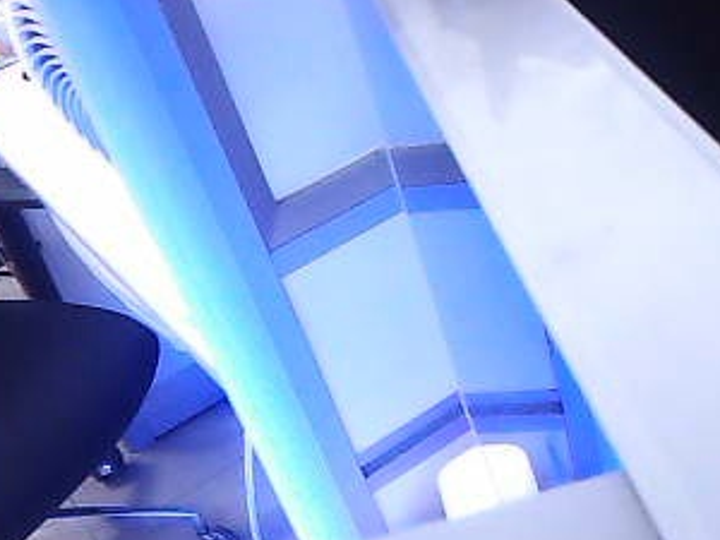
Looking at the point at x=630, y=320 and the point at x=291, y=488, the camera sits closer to the point at x=630, y=320.
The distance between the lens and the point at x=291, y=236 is 462 millimeters.
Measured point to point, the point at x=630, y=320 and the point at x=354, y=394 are 388 millimeters apart.
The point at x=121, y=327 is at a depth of 1040 millimeters.
